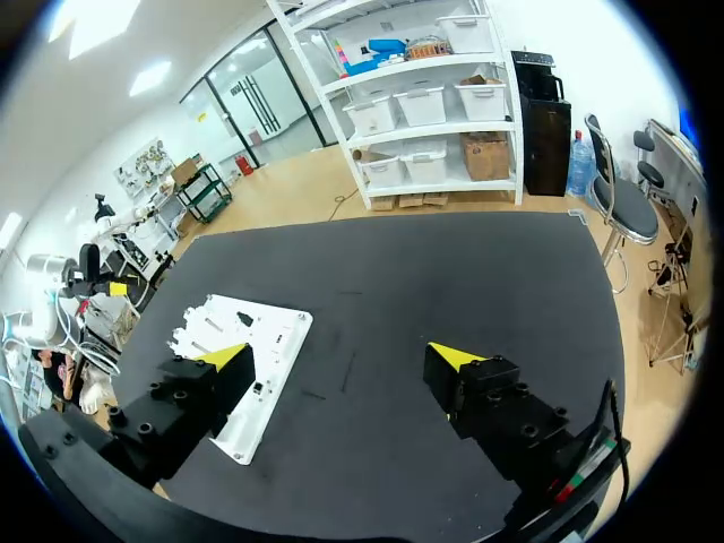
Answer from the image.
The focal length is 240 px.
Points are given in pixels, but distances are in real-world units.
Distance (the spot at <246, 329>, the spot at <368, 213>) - 1435 millimeters.
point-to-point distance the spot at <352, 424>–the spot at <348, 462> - 48 millimeters.
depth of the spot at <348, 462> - 199 millimeters.
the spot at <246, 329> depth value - 387 millimeters.
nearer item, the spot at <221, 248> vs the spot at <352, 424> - The spot at <352, 424>.
